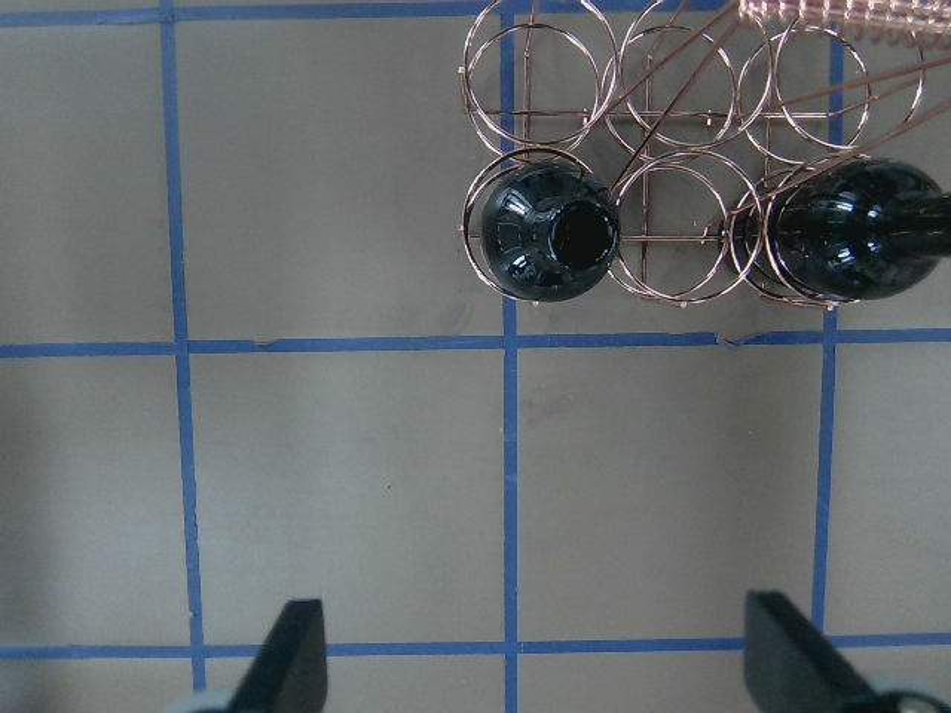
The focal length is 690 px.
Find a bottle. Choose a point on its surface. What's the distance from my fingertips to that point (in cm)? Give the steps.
Where the fingertips would meet: pixel (530, 610), depth ≈ 16.0 cm
Bottle: pixel (550, 219), depth ≈ 25.0 cm
Ahead = object depth - fingertip depth = 25.0 - 16.0 = 9.0 cm
Right of the fingertips ≈ 1.3 cm
Down from the fingertips ≈ -10.8 cm
Distance = √(ahead² + right² + down²) = √(9.0² + 1.3² + (-10.8)²) = 14.1 cm
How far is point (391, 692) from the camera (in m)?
0.53
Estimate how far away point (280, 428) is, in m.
0.51
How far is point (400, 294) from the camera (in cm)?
50.1
